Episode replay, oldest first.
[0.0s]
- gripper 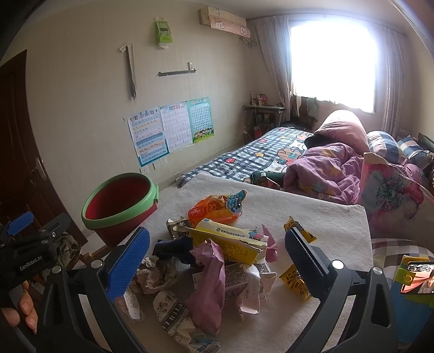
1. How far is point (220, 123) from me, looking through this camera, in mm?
2386 millimeters.
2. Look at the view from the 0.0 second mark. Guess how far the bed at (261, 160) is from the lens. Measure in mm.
1335 millimeters from the camera.
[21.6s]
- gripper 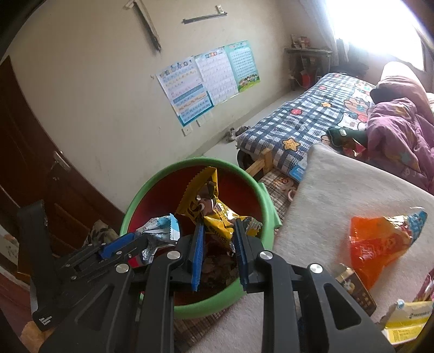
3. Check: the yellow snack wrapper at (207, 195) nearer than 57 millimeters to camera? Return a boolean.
false
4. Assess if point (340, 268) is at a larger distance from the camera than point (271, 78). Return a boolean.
false
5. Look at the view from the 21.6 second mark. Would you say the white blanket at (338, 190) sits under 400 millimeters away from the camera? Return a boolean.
true
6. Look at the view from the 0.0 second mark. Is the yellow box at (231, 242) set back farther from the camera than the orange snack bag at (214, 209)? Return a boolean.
false
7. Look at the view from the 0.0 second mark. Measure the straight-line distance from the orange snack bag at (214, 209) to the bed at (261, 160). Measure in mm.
It comes to 1072 millimeters.
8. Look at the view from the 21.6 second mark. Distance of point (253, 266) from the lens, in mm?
It's 74 millimeters away.
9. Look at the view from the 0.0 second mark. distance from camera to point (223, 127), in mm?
About 2465 millimeters.
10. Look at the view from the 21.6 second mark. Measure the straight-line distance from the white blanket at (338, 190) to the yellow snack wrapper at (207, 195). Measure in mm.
Roughly 215 millimeters in a straight line.
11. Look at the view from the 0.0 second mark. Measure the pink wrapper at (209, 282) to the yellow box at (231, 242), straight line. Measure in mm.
About 63 millimeters, straight-line.
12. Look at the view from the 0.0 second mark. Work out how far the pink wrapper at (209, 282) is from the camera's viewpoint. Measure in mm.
161 millimeters.
